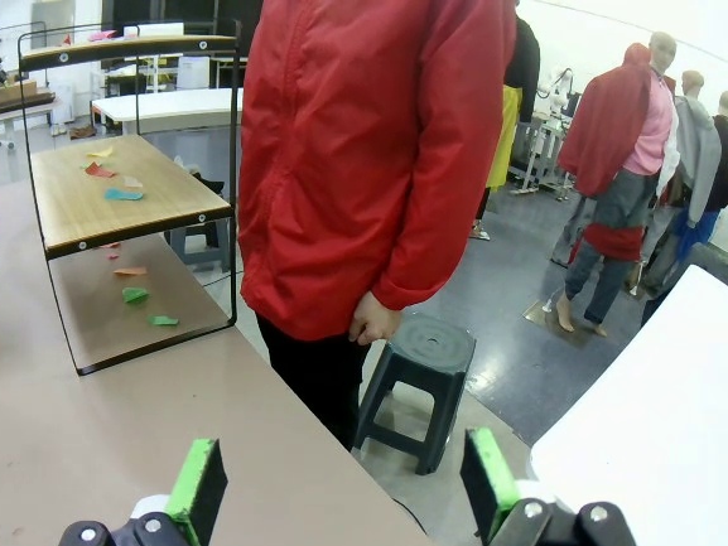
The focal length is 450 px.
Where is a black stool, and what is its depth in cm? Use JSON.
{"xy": [420, 378], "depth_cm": 126.4}
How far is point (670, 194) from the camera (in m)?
2.208
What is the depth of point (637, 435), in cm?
47.7
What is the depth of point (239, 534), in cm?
34.4
